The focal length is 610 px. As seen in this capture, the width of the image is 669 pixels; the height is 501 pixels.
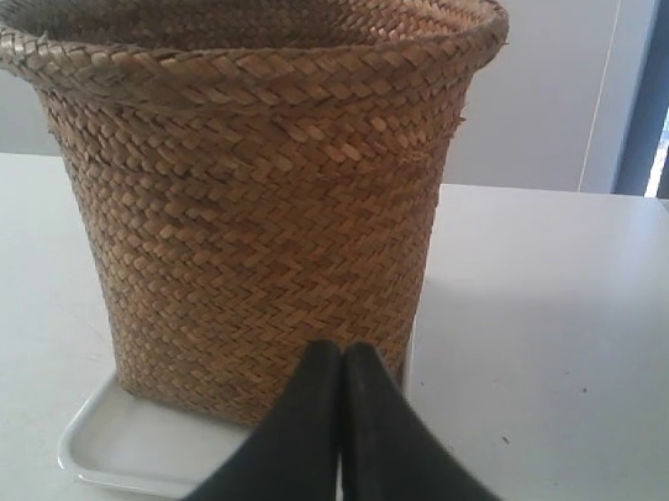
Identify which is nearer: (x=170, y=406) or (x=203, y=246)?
(x=203, y=246)

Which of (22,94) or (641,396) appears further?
(22,94)

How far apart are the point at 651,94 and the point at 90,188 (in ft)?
3.236

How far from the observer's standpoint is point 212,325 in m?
0.308

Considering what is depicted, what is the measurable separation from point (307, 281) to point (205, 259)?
0.049m

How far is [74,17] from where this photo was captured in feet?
1.162

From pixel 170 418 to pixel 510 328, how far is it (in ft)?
0.814

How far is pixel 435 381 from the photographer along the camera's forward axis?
0.405 m

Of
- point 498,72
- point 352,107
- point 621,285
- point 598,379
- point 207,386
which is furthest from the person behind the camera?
point 498,72

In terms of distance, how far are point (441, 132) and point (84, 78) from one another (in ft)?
0.514

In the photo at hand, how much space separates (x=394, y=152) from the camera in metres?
0.266

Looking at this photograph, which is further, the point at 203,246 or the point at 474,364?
the point at 474,364

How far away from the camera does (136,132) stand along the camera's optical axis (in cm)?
24.7

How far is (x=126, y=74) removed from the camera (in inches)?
8.40

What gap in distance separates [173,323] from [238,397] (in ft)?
0.191

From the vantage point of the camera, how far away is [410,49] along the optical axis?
0.228m

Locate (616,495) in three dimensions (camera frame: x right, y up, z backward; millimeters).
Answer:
(149, -129, -328)

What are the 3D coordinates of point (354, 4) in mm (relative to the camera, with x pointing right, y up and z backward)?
(14, 172, -419)

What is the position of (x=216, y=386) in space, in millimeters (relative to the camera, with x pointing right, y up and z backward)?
(-65, -75, -340)

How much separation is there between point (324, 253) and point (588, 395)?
0.725ft

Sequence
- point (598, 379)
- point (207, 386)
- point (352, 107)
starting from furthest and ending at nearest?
1. point (598, 379)
2. point (207, 386)
3. point (352, 107)

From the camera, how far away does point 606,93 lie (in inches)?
39.50

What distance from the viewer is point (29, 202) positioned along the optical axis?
2.157 feet
